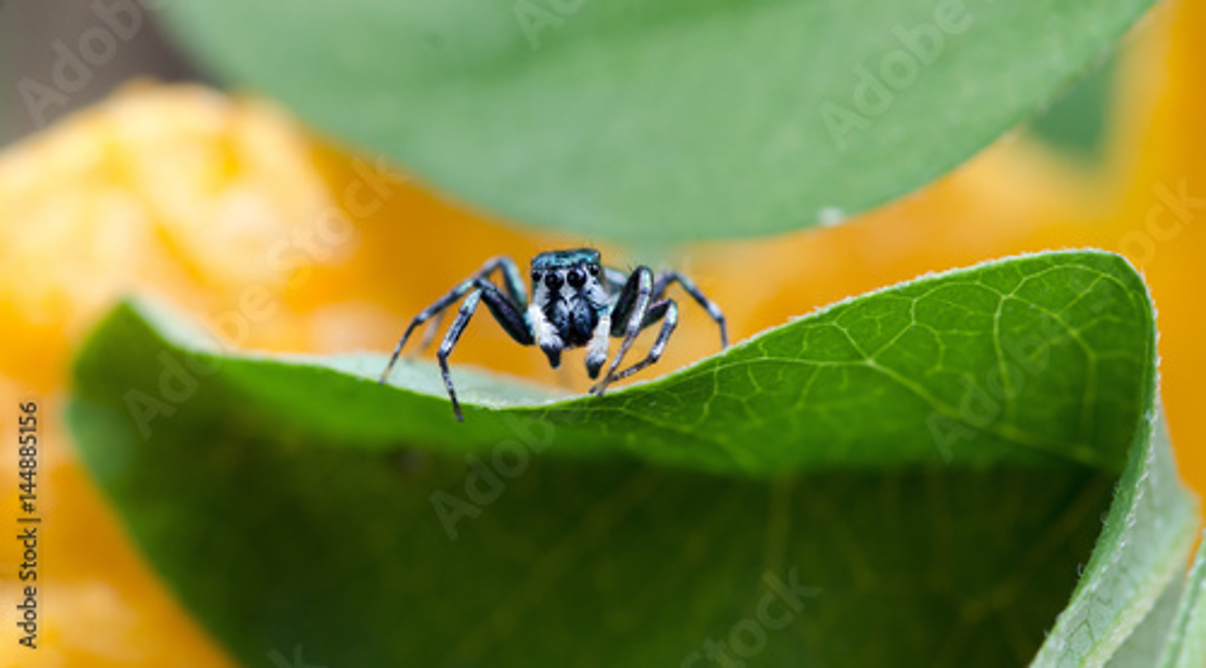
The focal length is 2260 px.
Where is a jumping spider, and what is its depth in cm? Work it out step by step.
Pixel: (565, 312)
Edges: (411, 321), (715, 305)
Size in the image = √((715 - 411)² + (321 - 305)²) = 304 px
Actual size ≈ 1.1 cm
Distance from the camera = focal length · actual size / size in the image = 2260 · 1.1 / 304 = 8.2 cm
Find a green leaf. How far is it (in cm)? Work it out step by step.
Pixel: (669, 493)
Edges: (109, 493), (1171, 473)
Size in the image = √((1171 - 109)² + (493 - 473)²) = 1062 px
Actual size ≈ 3.2 cm
Distance from the camera = focal length · actual size / size in the image = 2260 · 3.2 / 1062 = 6.8 cm
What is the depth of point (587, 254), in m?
0.08
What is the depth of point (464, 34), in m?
0.08
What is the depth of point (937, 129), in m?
0.07
